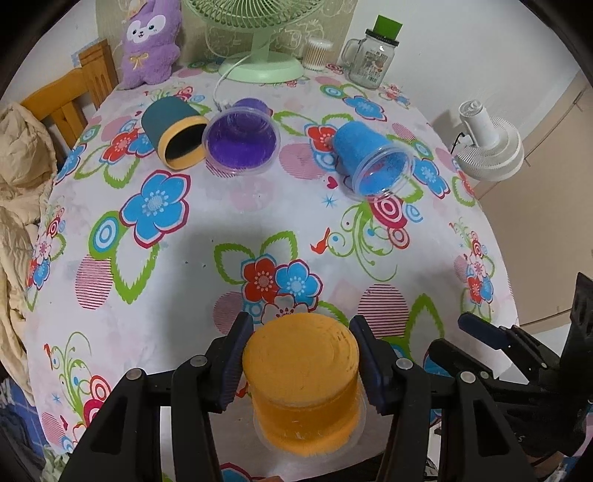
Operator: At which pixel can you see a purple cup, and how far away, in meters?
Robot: (x=240, y=138), 0.247 m
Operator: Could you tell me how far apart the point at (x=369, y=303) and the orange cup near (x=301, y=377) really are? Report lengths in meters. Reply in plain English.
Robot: Just about 0.140 m.
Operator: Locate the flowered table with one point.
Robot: (x=185, y=260)
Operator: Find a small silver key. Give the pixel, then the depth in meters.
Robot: I'd need a view that shows the small silver key, and this one doesn't.
